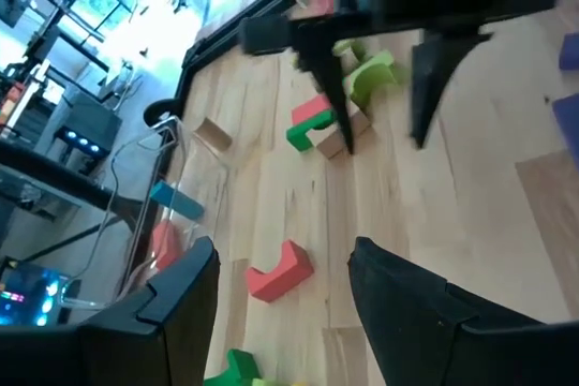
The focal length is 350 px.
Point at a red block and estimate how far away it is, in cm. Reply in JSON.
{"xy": [270, 284], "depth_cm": 33.5}
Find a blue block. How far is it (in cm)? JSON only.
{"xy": [184, 205], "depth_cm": 49.3}
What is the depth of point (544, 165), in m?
0.25
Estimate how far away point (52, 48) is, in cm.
360.9
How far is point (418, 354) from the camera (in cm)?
6.9
